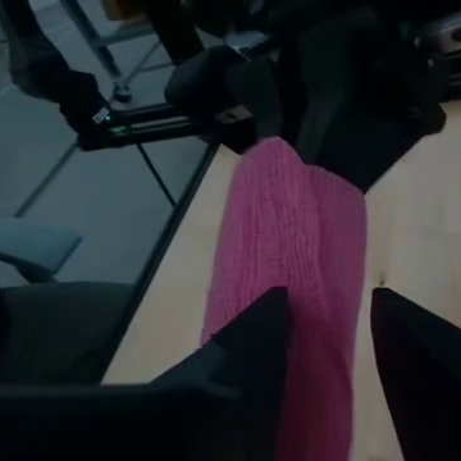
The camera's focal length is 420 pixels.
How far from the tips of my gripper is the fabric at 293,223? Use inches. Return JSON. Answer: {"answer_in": 0.9}
